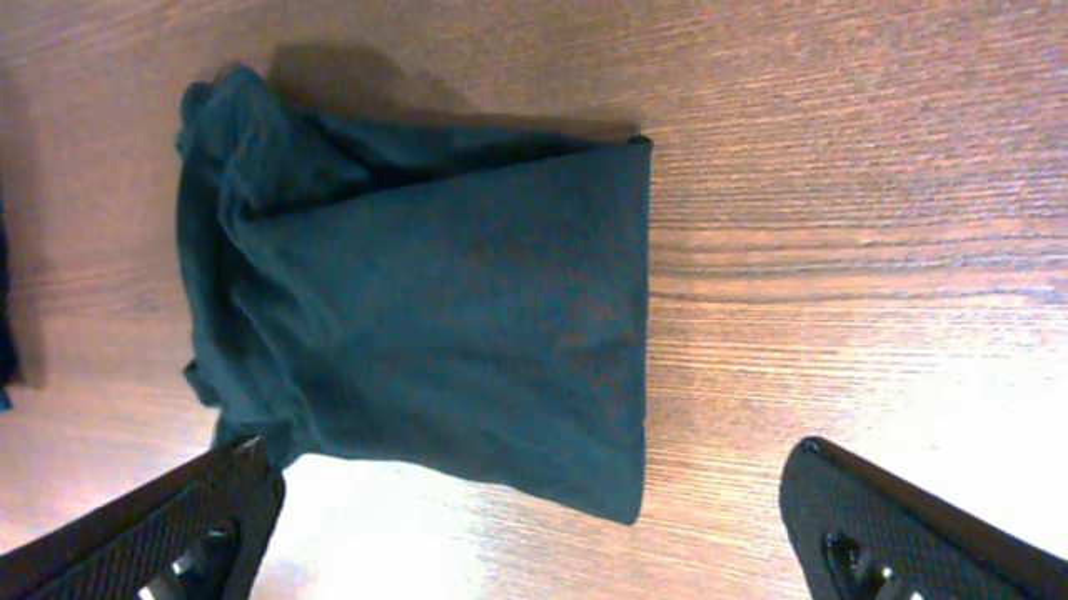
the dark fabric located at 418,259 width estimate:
6.5 inches
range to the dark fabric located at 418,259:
9.4 inches
